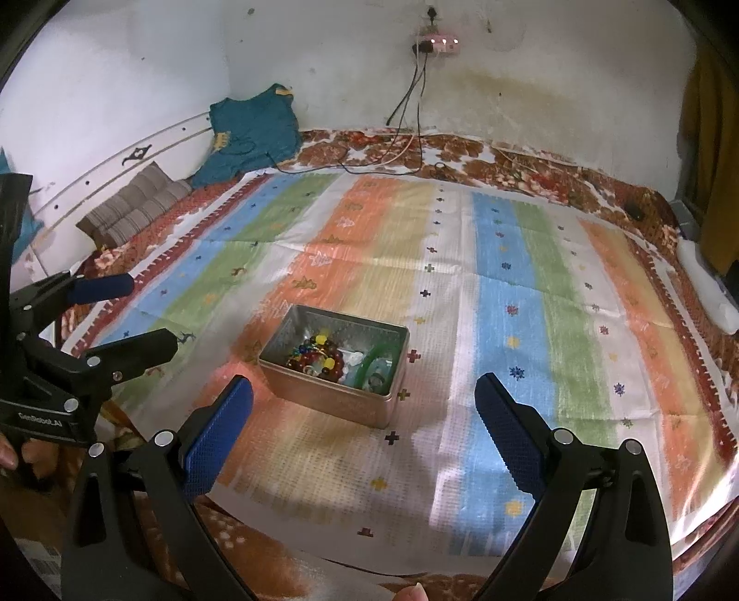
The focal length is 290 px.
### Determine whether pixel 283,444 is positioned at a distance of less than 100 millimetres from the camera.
Nope.

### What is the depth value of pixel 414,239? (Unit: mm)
535 millimetres.

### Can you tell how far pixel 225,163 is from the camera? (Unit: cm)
84.4 centimetres.

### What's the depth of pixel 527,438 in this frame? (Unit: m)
0.071 metres.

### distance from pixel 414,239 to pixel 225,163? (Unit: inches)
30.6 inches.

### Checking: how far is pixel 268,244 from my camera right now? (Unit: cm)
52.9 centimetres.

